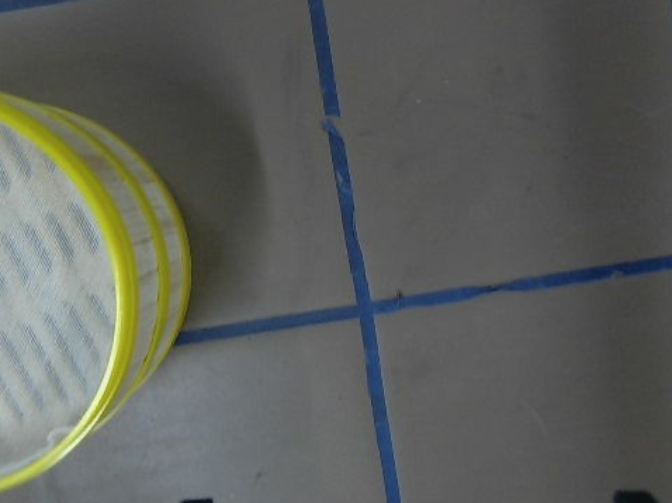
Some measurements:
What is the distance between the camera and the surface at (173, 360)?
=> 459 millimeters.
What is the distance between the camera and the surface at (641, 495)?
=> 138 millimeters.
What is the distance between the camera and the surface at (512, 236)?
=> 444 millimeters.
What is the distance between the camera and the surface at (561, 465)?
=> 462 millimeters.
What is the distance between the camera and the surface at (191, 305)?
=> 454 millimeters.
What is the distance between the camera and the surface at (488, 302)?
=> 450 millimeters.
